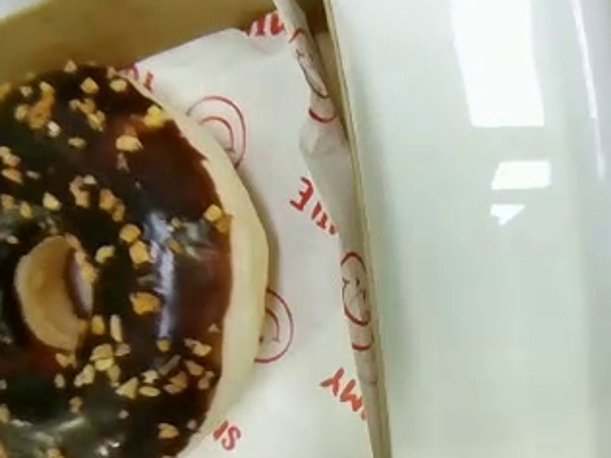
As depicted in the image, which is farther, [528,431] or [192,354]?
[528,431]

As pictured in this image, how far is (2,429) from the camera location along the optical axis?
13.8 centimetres

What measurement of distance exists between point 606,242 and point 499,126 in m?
0.04

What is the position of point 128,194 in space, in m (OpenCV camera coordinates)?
(-0.033, -0.007, 0.128)

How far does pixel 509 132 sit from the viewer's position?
15.8cm

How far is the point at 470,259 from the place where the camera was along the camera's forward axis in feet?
0.54

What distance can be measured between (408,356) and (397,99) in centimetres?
6.3

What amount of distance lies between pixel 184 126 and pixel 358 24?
51 mm

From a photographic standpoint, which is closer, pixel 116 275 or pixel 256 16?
pixel 116 275

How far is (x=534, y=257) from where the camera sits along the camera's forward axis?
16.1 centimetres

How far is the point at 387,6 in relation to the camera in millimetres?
160

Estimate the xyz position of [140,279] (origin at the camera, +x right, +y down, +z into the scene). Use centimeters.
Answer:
(-3.1, 0.9, 12.7)

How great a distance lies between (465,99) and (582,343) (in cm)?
6.5

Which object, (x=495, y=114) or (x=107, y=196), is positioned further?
(x=495, y=114)

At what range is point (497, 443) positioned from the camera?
0.555ft

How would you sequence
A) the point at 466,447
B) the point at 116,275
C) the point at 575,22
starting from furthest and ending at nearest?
the point at 466,447
the point at 575,22
the point at 116,275

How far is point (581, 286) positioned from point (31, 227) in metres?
0.12

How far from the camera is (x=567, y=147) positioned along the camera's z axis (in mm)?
155

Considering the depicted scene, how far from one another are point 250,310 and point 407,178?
0.165ft

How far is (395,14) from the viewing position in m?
0.16

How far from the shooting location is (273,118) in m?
0.16

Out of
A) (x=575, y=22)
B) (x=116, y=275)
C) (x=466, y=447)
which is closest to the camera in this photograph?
(x=116, y=275)

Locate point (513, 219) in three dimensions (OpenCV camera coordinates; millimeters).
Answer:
(49, -3, 161)
